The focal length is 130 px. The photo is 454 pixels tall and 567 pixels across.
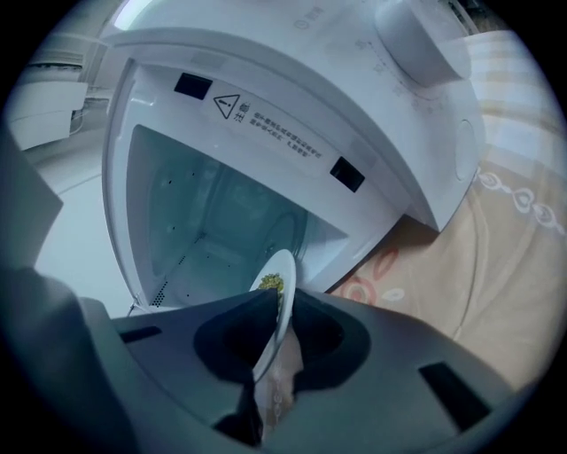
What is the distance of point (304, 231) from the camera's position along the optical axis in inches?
6.47

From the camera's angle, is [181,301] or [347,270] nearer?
[347,270]

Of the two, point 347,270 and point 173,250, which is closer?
point 347,270

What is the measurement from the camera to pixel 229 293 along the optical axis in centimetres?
28.2

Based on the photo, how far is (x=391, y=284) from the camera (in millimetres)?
84

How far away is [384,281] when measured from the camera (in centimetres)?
9.1

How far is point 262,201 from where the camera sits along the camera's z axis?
339mm

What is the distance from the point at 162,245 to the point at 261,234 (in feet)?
0.81

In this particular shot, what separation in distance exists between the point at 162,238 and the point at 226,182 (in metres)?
0.19

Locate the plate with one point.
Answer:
[286, 293]

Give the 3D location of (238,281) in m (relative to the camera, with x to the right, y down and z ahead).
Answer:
(-0.114, 0.149, 0.324)

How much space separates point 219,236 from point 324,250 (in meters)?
0.35

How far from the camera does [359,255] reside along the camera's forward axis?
101mm

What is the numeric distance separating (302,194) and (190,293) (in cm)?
30.2

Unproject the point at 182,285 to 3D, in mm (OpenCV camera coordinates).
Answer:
(-211, 130, 228)

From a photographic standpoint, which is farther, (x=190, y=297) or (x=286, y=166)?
(x=190, y=297)

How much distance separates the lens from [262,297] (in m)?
0.09

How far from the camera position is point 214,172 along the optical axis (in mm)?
268
